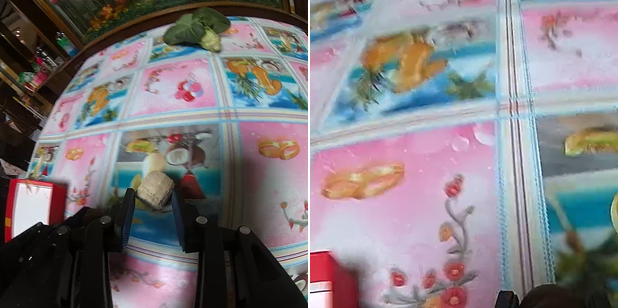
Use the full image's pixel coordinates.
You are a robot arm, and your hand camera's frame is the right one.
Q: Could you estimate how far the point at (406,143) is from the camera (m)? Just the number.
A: 0.212
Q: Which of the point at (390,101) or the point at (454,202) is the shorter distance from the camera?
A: point at (454,202)
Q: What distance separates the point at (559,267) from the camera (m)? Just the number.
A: 0.141
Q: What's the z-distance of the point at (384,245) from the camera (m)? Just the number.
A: 0.168
